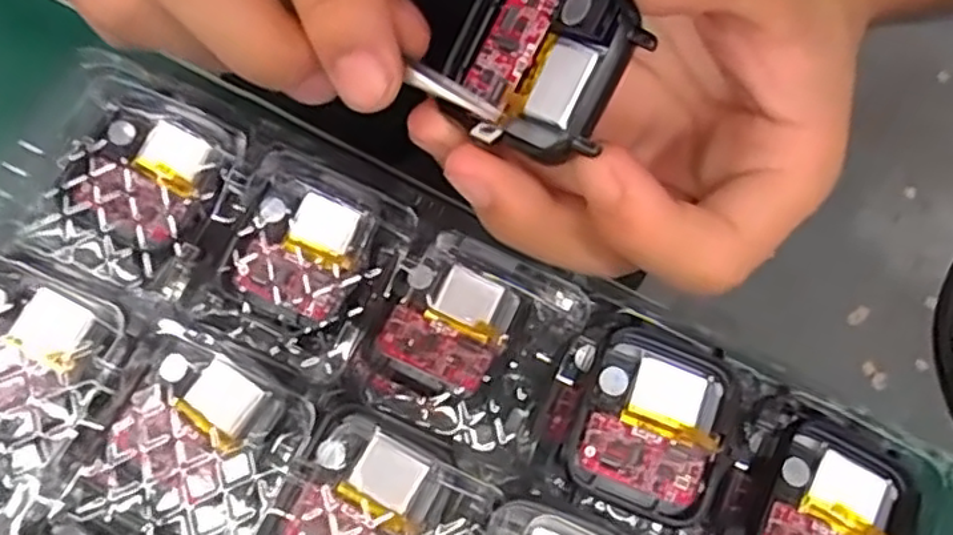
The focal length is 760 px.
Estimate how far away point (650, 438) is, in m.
0.184
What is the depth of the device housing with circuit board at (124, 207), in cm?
20.4
